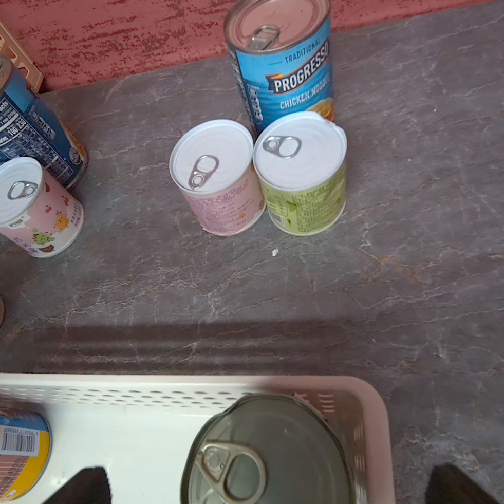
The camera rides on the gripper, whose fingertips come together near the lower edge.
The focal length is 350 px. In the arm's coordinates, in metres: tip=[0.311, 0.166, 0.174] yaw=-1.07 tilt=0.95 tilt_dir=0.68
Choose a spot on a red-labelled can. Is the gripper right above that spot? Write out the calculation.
Red-labelled can: at (268, 501)
Going straight down, the gripper lands at: (295, 484)
Error right in the image ~ -0.012 m
Error up in the image ~ -0.006 m
Image right, in the arm's axes = (cos(yaw), sin(yaw)) = (cos(-1.07), sin(-1.07)) = (0.480, -0.877)
Image up, in the arm's axes = (-sin(yaw), cos(yaw)) = (0.877, 0.480)
Move = error right * image right + error up * image up = -0.012 * (0.480, -0.877) + (-0.006) * (0.877, 0.480) = (-0.011, 0.008) m
Goal = tip + move = (0.311, 0.166) + (-0.011, 0.008) = (0.300, 0.174) m
Length of the move = sqrt((-0.011)**2 + 0.008**2) = 0.014 m
Lined up (within 0.02 m)? 0.014 < 0.02, so yes
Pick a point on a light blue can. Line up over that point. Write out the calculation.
Light blue can: at (282, 69)
Going straight down, the gripper lands at: (295, 484)
Error right in the image ~ -0.001 m
Error up in the image ~ 0.266 m
Image right, in the arm's axes = (cos(yaw), sin(yaw)) = (cos(-1.07), sin(-1.07)) = (0.480, -0.877)
Image up, in the arm's axes = (-sin(yaw), cos(yaw)) = (0.877, 0.480)
Move = error right * image right + error up * image up = -0.001 * (0.480, -0.877) + 0.266 * (0.877, 0.480) = (0.233, 0.129) m
Goal = tip + move = (0.311, 0.166) + (0.233, 0.129) = (0.544, 0.295) m
Length of the move = sqrt(0.233**2 + 0.129**2) = 0.266 m
Lined up before the move (within 0.02 m)? 0.266 >= 0.02, so no
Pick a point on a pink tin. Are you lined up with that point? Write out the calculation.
Pink tin: at (217, 176)
Going straight down, the gripper lands at: (295, 484)
Error right in the image ~ -0.065 m
Error up in the image ~ 0.211 m
Image right, in the arm's axes = (cos(yaw), sin(yaw)) = (cos(-1.07), sin(-1.07)) = (0.480, -0.877)
Image up, in the arm's axes = (-sin(yaw), cos(yaw)) = (0.877, 0.480)
Move = error right * image right + error up * image up = -0.065 * (0.480, -0.877) + 0.211 * (0.877, 0.480) = (0.154, 0.158) m
Goal = tip + move = (0.311, 0.166) + (0.154, 0.158) = (0.465, 0.324) m
Length of the move = sqrt(0.154**2 + 0.158**2) = 0.221 m
Lined up (within 0.02 m)? 0.221 >= 0.02, so no
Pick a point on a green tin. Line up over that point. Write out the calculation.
Green tin: at (301, 174)
Going straight down, the gripper lands at: (295, 484)
Error right in the image ~ 0.005 m
Error up in the image ~ 0.198 m
Image right, in the arm's axes = (cos(yaw), sin(yaw)) = (cos(-1.07), sin(-1.07)) = (0.480, -0.877)
Image up, in the arm's axes = (-sin(yaw), cos(yaw)) = (0.877, 0.480)
Move = error right * image right + error up * image up = 0.005 * (0.480, -0.877) + 0.198 * (0.877, 0.480) = (0.176, 0.091) m
Goal = tip + move = (0.311, 0.166) + (0.176, 0.091) = (0.487, 0.257) m
Length of the move = sqrt(0.176**2 + 0.091**2) = 0.198 m
Lined up before the move (within 0.02 m)? 0.198 >= 0.02, so no
